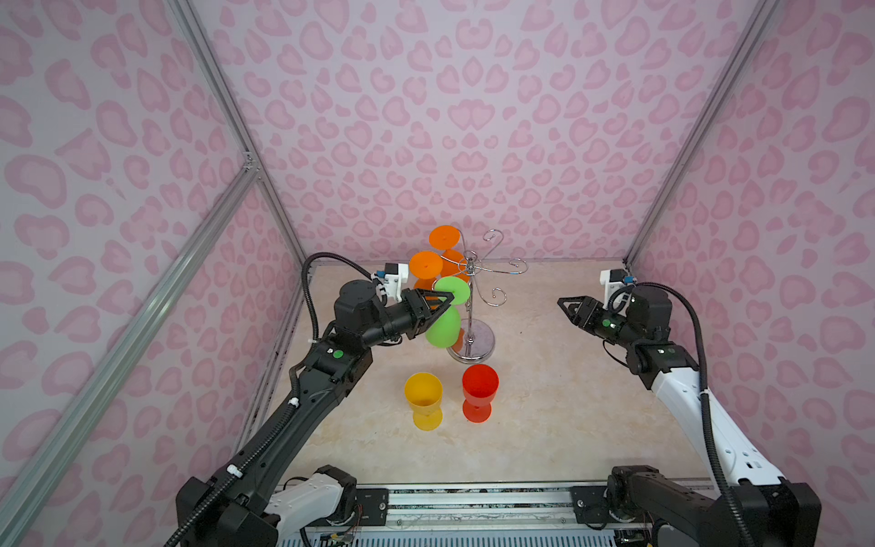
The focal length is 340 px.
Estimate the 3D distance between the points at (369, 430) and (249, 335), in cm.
43.7
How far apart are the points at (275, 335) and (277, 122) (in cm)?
62.7
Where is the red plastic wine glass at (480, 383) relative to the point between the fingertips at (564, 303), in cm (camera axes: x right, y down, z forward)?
-19.9, 17.9, -2.8
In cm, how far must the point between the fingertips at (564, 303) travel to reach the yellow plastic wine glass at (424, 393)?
38.9
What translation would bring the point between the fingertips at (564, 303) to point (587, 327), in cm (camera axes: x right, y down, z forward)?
1.4, 4.7, -9.7
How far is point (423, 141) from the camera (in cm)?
93.3
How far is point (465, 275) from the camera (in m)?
0.774
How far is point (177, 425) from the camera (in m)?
0.712
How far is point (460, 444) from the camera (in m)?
0.836
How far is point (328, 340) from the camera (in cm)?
56.1
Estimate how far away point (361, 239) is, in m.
1.184
